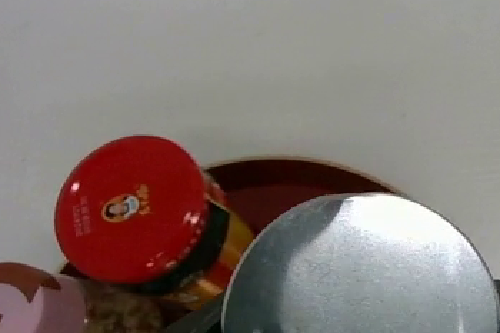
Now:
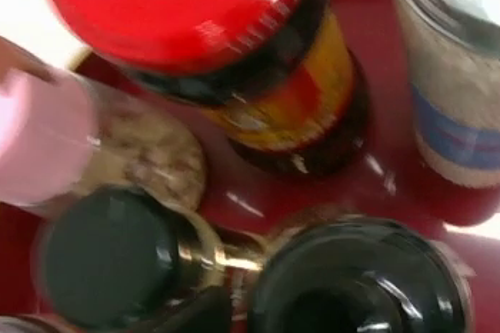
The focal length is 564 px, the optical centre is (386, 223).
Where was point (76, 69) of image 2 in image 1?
[64, 270]
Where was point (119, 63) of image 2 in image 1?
[103, 280]
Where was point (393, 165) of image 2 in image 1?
hidden
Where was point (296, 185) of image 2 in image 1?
hidden
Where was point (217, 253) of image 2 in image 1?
out of view
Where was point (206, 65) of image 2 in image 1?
[154, 274]
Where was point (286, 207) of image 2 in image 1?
out of view
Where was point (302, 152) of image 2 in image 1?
hidden
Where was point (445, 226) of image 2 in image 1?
out of view
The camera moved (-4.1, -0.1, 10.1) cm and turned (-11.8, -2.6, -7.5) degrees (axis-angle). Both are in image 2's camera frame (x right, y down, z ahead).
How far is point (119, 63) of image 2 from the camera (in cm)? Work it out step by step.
In image 1: (103, 280)
Lens distortion: small
With the camera's turn undone = (103, 280) rotated by (11.8, 2.6, 7.5) degrees = (135, 128)
Disparity in y = 128 − 63 = 65 px
Pixels from centre = 128 − 223 = -95 px
Depth = (focal length × move down − pixels from centre × move ahead) ÷ disparity = (564 × (-0.1) − (-95) × 10.1) ÷ 65 = (-56.4 − (-959.5)) ÷ 65 = 903.1 ÷ 65 = 13.9 cm
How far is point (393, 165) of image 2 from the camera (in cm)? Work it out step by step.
In image 1: hidden, so can't triangulate
Depth ≈ 25.5 cm
